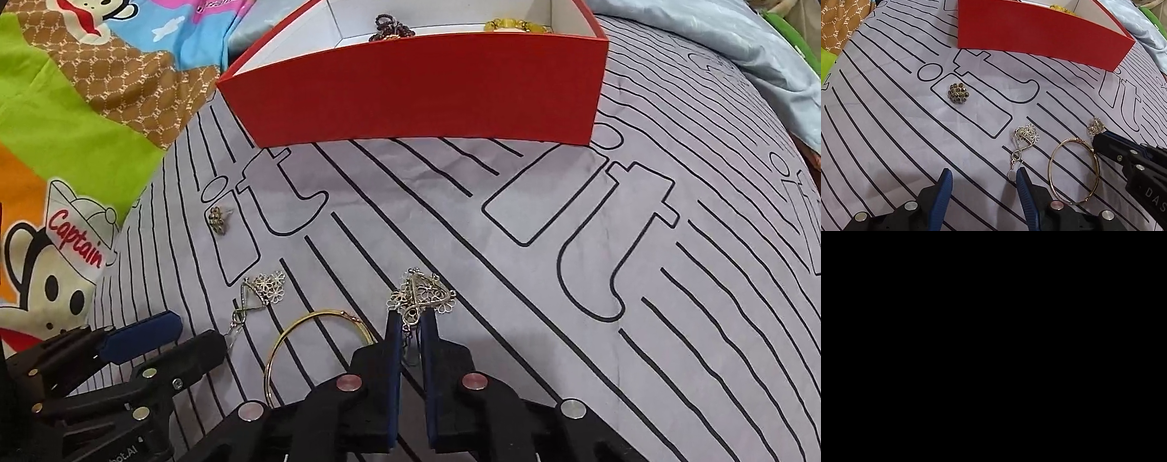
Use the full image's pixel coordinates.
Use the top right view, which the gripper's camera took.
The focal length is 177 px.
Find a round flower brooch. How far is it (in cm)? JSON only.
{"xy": [958, 92], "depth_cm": 14.7}
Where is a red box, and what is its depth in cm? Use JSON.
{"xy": [1038, 33], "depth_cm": 16.5}
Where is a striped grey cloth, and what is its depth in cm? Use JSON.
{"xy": [882, 140], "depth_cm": 13.0}
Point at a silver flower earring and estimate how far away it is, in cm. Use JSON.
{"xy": [1025, 137], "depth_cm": 14.6}
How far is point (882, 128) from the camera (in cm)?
13.5
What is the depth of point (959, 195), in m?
0.121
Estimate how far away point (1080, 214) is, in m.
0.070
